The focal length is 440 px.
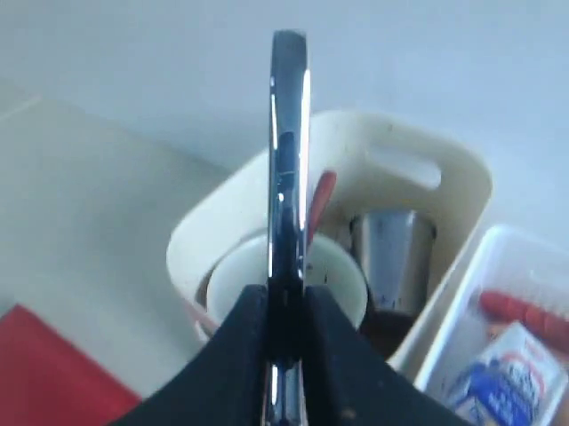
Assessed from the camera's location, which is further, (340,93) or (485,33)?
(340,93)

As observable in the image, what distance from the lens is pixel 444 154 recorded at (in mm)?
382

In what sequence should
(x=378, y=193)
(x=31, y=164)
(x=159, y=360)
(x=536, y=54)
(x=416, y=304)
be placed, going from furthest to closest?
(x=31, y=164) → (x=378, y=193) → (x=159, y=360) → (x=416, y=304) → (x=536, y=54)

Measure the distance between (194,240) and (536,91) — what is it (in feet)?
0.909

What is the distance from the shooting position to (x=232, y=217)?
1.207 feet

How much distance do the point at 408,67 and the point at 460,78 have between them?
0.043m

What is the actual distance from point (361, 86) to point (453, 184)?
121 millimetres

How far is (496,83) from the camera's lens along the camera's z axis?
33.9cm

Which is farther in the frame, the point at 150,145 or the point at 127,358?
the point at 150,145

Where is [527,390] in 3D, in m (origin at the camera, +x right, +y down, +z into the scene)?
(0.161, 0.128, 0.291)

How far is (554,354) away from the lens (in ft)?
1.195

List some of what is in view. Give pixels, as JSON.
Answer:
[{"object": "silver knife", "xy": [286, 151]}]

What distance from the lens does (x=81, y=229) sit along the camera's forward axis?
0.523m

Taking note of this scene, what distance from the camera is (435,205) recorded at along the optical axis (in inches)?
16.33

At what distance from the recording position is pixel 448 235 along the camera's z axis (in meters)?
0.407

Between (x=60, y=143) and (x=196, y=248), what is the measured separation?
16.78 inches

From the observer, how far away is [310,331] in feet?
0.317

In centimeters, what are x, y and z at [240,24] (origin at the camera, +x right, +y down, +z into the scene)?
(-4.2, -17.2, 43.9)
